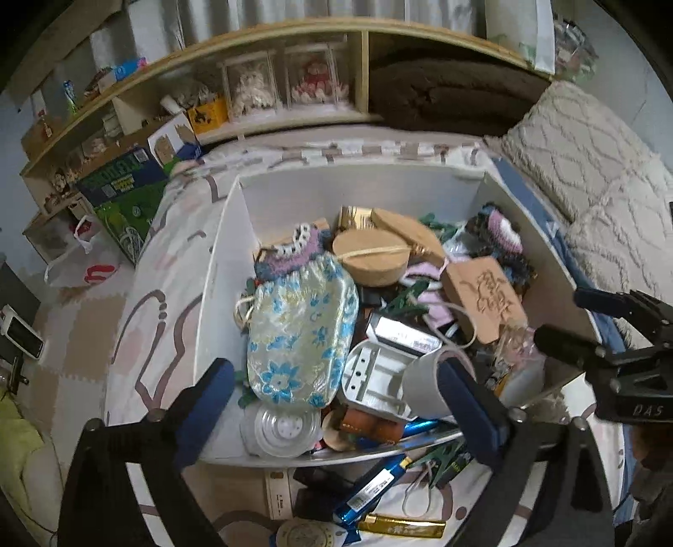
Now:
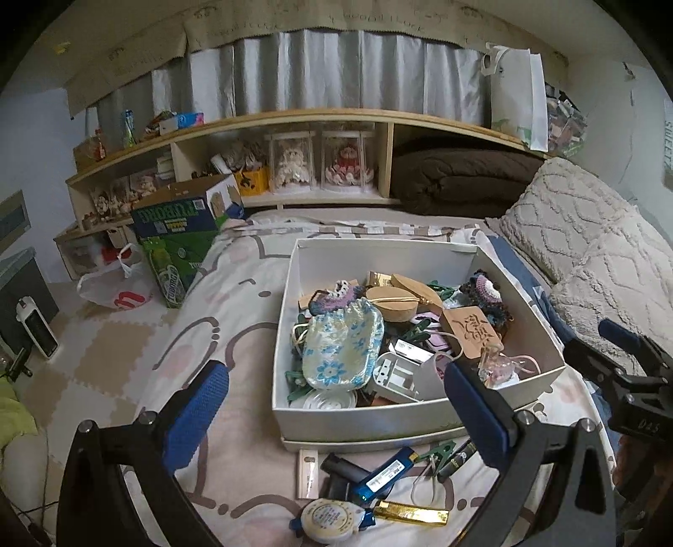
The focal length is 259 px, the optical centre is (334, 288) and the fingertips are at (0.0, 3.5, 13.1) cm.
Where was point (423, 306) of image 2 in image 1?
[417, 257]
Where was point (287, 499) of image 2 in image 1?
[262, 516]
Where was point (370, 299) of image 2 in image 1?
[338, 255]
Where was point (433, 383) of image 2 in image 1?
[427, 392]
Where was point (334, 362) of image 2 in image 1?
[285, 364]
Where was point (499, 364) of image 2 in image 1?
[523, 351]
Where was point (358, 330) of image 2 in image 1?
[319, 309]
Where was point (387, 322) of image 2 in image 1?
[364, 287]
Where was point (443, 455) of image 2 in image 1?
[442, 460]
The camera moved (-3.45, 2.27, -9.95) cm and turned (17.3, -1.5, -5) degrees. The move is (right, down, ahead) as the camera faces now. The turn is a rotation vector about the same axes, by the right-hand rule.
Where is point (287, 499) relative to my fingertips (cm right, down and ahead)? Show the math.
Match in image 1: (262, 516)
Lens distortion: too large to triangulate
Depth ≈ 19.3 cm
Right of the camera ≈ -4.8 cm
Down from the camera ≈ 21.4 cm
From the fingertips = (right, down, depth) − fingertips = (-4.8, 21.4, 19.3) − (0.0, 3.5, 13.1) = (-4.8, 17.9, 6.2) cm
Between the fingers? no
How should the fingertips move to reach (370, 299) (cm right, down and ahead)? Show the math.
Match in image 1: (338, 255)
Lens distortion: small
Without the rotation = (338, 255) rotated by (-17.3, 1.5, 5) degrees = (344, 335)
Disparity in y = 335 − 299 = 36 px
Pixels from centre = 335 − 288 = 47 px
Depth = (focal length × move down − pixels from centre × move ahead) ÷ disparity = (259 × 2.27 − 47 × (-9.95)) ÷ 36 = (587.93 − (-467.65)) ÷ 36 = 1055.58 ÷ 36 = 29.3 cm
Right of the camera = (x − centre x) × depth ÷ focal length = (370 − 334) × 29.3 ÷ 259 = 4.1 cm
Down from the camera = (y − centre y) × depth ÷ focal length = (299 − 288) × 29.3 ÷ 259 = 1.2 cm
From the fingertips = (right, down, depth) − fingertips = (4.1, 1.2, 29.3) − (0.0, 3.5, 13.1) = (4.1, -2.3, 16.2) cm
Between the fingers? no
